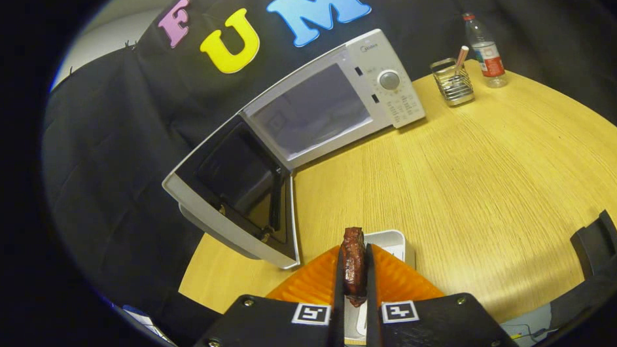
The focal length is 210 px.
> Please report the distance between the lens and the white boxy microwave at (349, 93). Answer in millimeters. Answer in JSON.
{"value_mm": 436}
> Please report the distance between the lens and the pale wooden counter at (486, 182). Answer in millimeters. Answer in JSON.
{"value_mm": 207}
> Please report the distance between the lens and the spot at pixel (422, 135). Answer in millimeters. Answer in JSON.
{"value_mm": 373}
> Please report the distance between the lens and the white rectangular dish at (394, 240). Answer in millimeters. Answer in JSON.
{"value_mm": 225}
